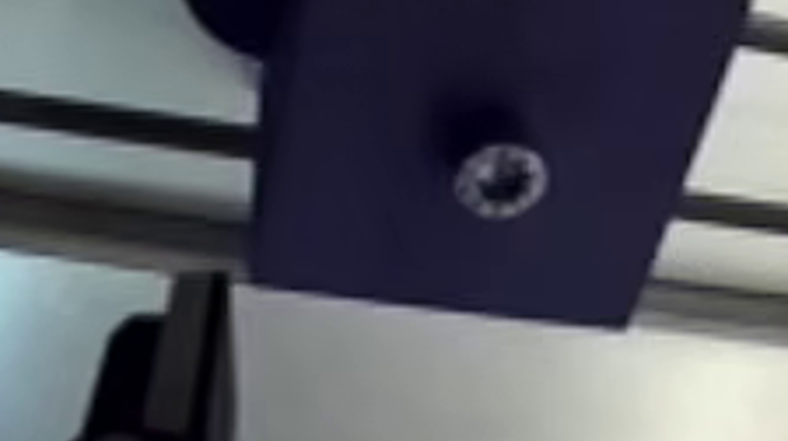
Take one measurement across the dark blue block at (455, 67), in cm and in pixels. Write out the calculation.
True size ~ 7.5 cm
Edge pixels: (282, 33), (705, 117)
Apparent size = sqrt((705 - 282)**2 + (117 - 33)**2) = 431 px
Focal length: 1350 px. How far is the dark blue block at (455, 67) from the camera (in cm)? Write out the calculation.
Distance from the camera = focal length * true size / apparent size = 1350 * 7.5 / 431 = 23.5 cm
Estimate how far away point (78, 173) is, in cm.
31.8
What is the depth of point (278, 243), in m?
0.242
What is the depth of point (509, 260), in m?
0.246
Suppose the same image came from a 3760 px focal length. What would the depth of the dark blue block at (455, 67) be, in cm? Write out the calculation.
Distance from the camera = focal length * true size / apparent size = 3760 * 7.5 / 431 = 65.4 cm
